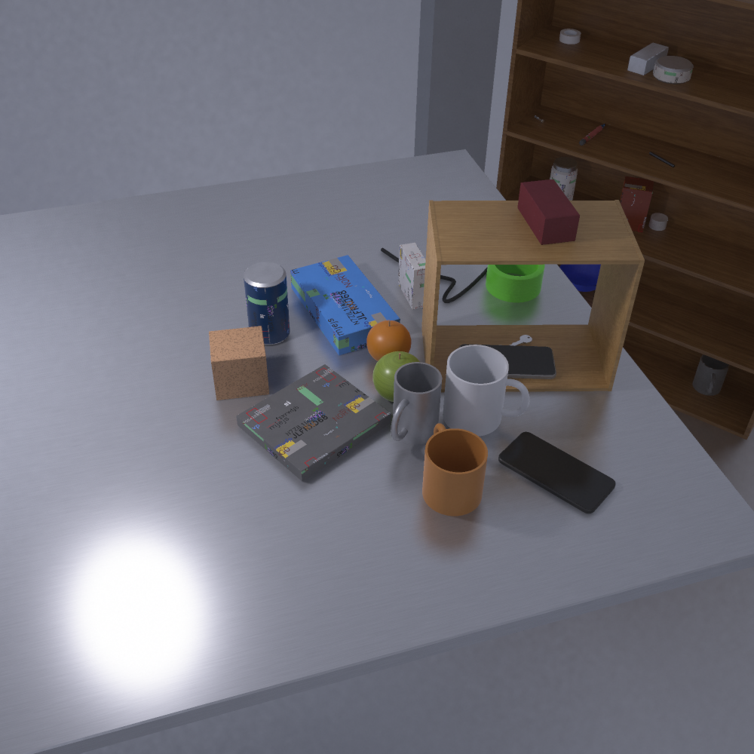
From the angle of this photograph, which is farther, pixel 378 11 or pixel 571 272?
pixel 378 11

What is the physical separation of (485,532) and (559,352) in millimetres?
389

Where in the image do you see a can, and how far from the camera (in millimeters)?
(268, 301), 1393 millimeters

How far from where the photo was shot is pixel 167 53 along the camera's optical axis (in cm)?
432.9

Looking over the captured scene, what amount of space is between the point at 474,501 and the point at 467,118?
89.99 inches

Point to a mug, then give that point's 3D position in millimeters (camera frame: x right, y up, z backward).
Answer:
[454,458], at (106, -111, -1237)

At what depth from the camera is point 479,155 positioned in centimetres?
331.4

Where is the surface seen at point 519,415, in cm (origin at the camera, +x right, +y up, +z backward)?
(20.6, -5.5, -130.0)

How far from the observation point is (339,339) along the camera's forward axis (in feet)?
4.650

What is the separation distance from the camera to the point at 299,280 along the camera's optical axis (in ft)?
4.992

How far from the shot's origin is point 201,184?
3.418 m

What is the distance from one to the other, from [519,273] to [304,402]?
1.667ft

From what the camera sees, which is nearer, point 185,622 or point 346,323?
point 185,622

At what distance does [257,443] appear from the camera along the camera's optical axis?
1292 mm

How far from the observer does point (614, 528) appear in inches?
46.72

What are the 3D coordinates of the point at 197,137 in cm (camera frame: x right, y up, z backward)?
(-73.7, 98.1, -369.6)

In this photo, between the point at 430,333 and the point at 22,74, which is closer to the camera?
the point at 430,333

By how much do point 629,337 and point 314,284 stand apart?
1487 mm

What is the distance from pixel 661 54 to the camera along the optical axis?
2120mm
